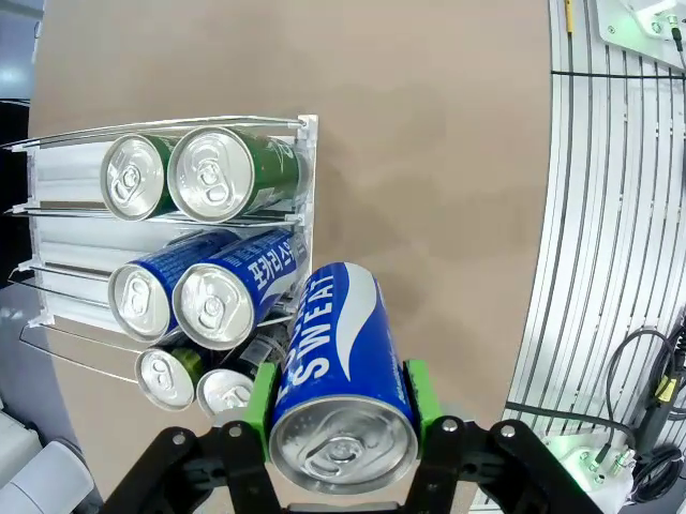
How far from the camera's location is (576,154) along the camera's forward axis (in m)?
0.413

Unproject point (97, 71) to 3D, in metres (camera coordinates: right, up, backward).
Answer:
(-0.272, 0.207, -0.324)

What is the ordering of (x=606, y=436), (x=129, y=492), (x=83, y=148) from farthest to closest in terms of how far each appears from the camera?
1. (x=606, y=436)
2. (x=83, y=148)
3. (x=129, y=492)

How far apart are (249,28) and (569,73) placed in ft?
1.257

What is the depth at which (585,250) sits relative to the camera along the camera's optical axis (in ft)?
1.439

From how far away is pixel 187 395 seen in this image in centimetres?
25.1

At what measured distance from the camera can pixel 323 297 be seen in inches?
6.90

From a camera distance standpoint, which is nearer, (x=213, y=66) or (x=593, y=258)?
(x=213, y=66)

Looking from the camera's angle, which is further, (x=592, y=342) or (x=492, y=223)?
(x=592, y=342)

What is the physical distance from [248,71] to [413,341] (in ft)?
0.958

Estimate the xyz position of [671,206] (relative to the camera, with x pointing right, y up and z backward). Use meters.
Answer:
(0.467, 0.077, -0.403)

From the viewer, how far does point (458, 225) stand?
0.323 m

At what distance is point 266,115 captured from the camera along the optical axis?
1.048 ft

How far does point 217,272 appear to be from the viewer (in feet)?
0.677

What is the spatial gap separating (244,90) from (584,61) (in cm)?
42.0

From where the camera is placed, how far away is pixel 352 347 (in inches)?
5.22

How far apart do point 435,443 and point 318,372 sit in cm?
4.4

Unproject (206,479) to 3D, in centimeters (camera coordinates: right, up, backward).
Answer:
(-4.1, -6.5, -9.6)

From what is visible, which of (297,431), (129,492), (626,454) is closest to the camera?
(129,492)

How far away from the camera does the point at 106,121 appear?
337mm

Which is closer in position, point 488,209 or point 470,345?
point 488,209

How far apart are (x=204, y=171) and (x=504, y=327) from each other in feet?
0.951

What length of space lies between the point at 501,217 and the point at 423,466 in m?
0.273
